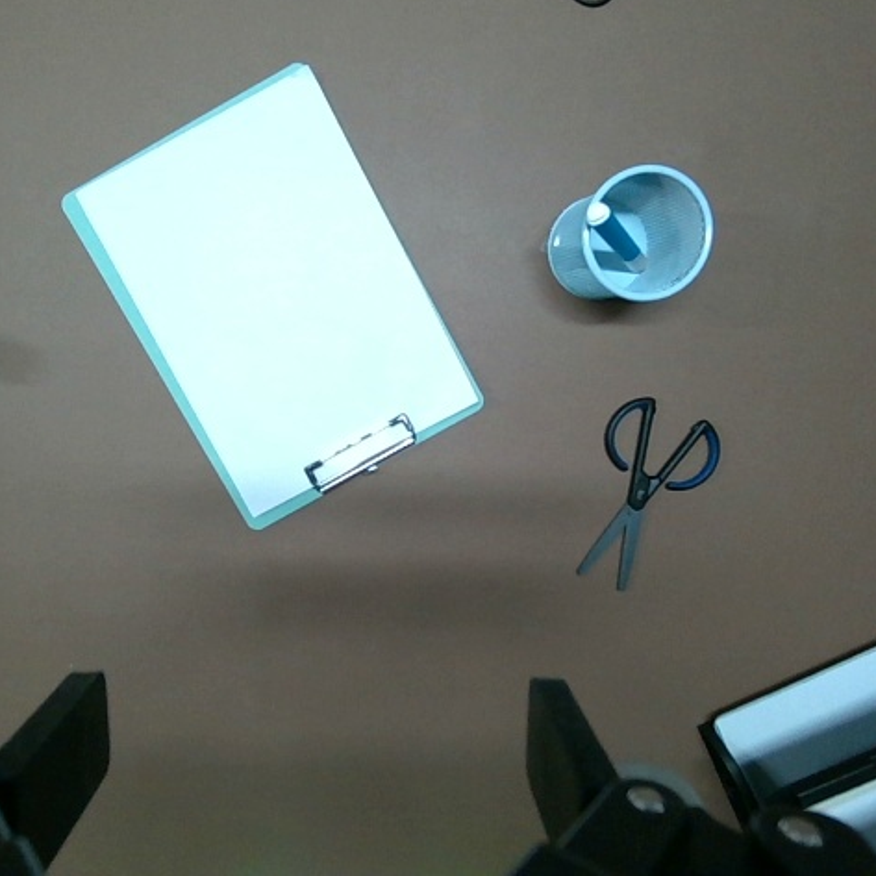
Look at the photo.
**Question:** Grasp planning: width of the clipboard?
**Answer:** About 222 mm

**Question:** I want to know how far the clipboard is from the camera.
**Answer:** About 575 mm

